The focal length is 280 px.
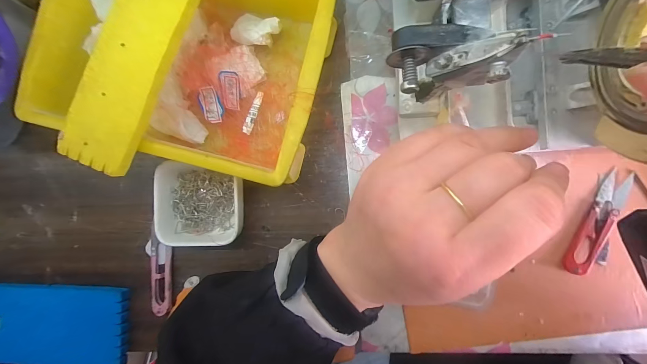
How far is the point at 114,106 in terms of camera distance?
216mm

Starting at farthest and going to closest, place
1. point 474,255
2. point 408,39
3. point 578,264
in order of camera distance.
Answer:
1. point 578,264
2. point 408,39
3. point 474,255

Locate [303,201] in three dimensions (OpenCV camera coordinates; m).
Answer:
(-0.020, 0.020, 0.296)

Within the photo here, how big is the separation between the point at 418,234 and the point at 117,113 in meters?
0.232

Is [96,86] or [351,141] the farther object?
[351,141]

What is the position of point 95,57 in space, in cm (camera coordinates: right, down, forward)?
(-17.6, -9.6, 21.9)

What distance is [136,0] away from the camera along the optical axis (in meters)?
0.220

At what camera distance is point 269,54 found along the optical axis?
0.947 ft

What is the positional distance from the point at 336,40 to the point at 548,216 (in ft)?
0.835

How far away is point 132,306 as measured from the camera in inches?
11.35

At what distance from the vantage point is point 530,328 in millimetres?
264

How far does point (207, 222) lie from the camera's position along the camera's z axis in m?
0.286

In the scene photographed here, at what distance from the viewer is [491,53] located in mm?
138

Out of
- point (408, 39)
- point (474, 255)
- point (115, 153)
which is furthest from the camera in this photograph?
point (115, 153)

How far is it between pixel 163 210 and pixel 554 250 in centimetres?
37.1

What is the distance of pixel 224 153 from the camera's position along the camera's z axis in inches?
11.68

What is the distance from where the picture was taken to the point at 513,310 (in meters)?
0.266

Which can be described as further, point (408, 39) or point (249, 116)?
point (249, 116)

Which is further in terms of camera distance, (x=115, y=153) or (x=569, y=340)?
(x=569, y=340)

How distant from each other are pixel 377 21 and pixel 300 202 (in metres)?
0.202

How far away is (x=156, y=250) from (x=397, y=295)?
25.9 cm

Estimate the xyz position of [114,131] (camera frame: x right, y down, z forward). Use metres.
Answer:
(-0.160, -0.038, 0.216)
